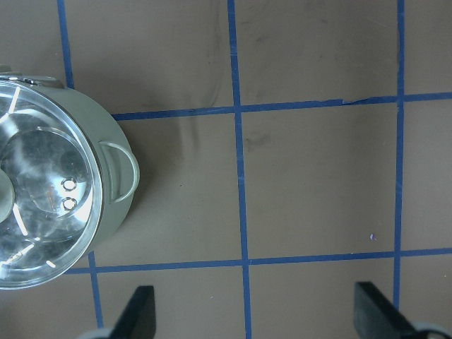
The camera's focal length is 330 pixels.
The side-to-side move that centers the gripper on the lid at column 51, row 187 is 24.8 cm to the left.
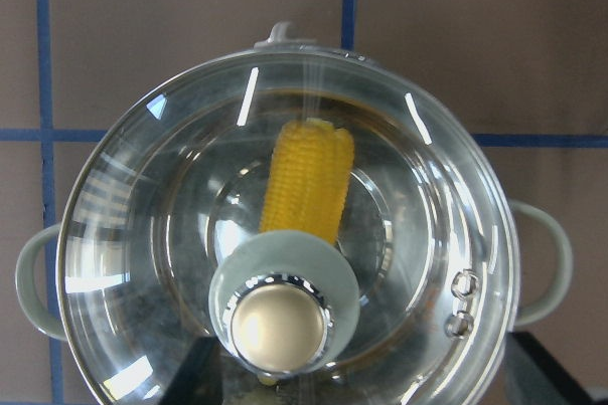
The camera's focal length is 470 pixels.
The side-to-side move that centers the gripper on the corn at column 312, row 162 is 1.9 cm to the left.
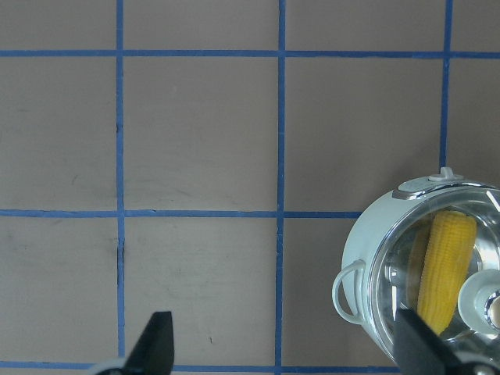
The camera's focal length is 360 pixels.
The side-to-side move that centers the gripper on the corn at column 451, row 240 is 23.6 cm to the right.
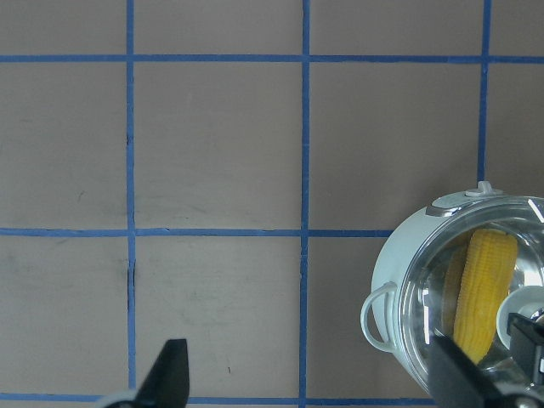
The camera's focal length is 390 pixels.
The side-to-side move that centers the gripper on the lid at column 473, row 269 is 22.1 cm to the right.
